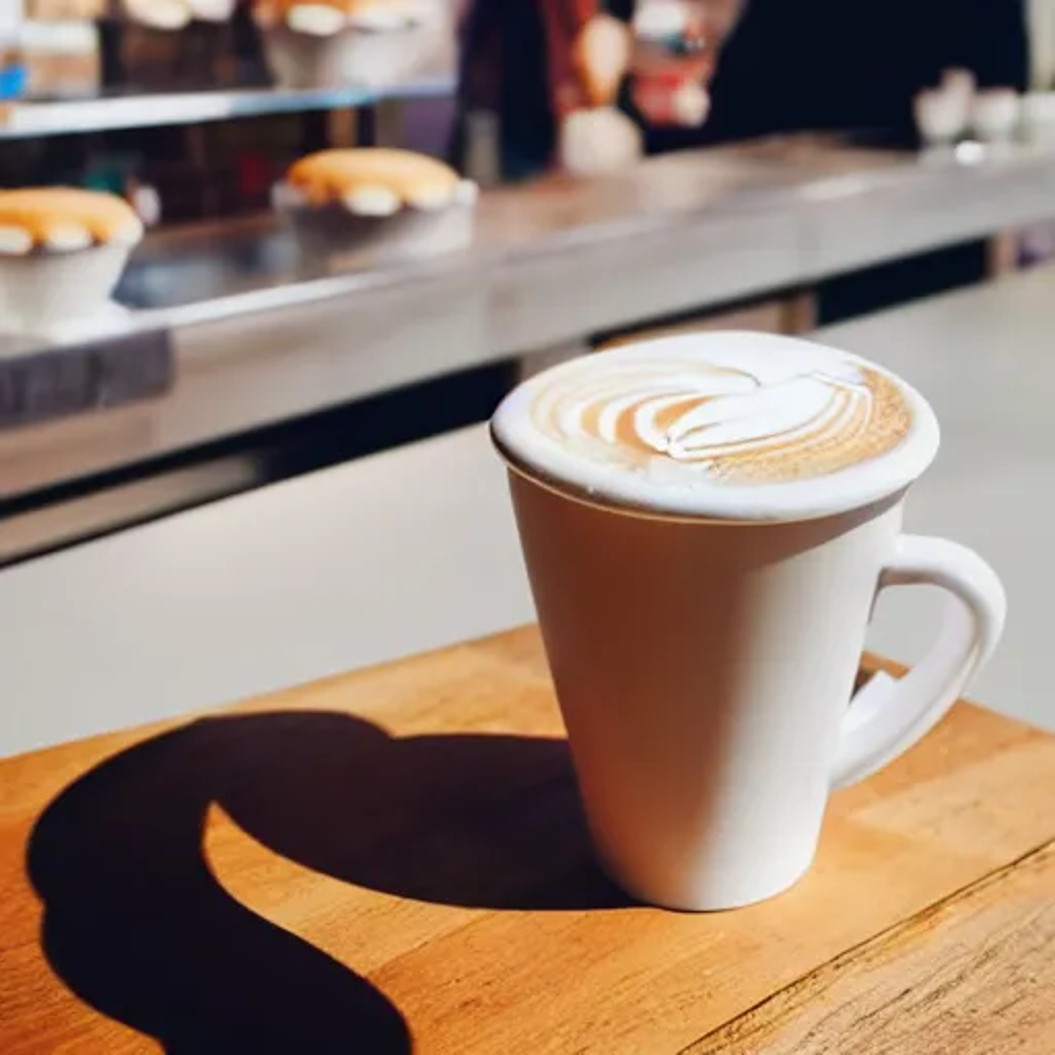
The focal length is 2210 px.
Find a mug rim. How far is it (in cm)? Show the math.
Location: (718, 501)
Endpoints: (495, 444), (932, 460)
Apparent size = √((932 - 495)² + (460 - 444)²) = 437 px
Actual size ≈ 8.8 cm
Depth = focal length × actual size / apparent size = 2210 × 8.8 / 437 = 44.5 cm
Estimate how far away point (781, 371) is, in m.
0.512
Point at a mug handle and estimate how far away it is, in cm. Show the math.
Location: (936, 670)
Endpoints: (845, 786), (975, 553)
Apparent size = √((975 - 845)² + (786 - 553)²) = 267 px
Actual size ≈ 6.0 cm
Depth = focal length × actual size / apparent size = 2210 × 6.0 / 267 = 49.7 cm
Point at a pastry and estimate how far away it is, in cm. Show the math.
Location: (376, 205)
Endpoints: (277, 198), (472, 211)
Apparent size = √((472 - 277)² + (211 - 198)²) = 195 px
Actual size ≈ 9.7 cm
Depth = focal length × actual size / apparent size = 2210 × 9.7 / 195 = 109.9 cm
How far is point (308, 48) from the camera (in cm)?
129.0
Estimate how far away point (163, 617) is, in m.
0.682
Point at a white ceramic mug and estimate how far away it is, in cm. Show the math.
Location: (732, 660)
Endpoints: (691, 338), (761, 899)
Apparent size = √((761 - 691)² + (899 - 338)²) = 565 px
Actual size ≈ 12.0 cm
Depth = focal length × actual size / apparent size = 2210 × 12.0 / 565 = 46.9 cm
